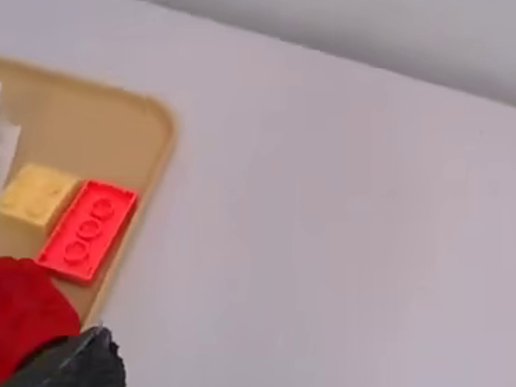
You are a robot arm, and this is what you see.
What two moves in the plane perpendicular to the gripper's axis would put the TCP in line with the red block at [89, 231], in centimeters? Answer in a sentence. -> The alignment correction needed for the red block at [89, 231] in the gripper's own frame is 14.4 cm left and 10.3 cm down.
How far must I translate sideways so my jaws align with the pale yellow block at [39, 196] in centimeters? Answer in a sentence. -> The arm's lateral step to align the jaws with the pale yellow block at [39, 196] is 17.2 cm left.
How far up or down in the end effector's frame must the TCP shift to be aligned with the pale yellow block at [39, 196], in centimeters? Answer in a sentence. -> The gripper's vertical error to the pale yellow block at [39, 196], expressed in its own frame, is 8.2 cm down.
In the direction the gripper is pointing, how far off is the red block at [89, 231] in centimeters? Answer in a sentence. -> Depth-wise, along the approach, the red block at [89, 231] lies in front of the fingers by 19.6 cm.
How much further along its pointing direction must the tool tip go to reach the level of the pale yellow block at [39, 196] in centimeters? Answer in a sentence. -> The forward distance from the fingertips along the tool axis to the pale yellow block at [39, 196] is 20.1 cm.
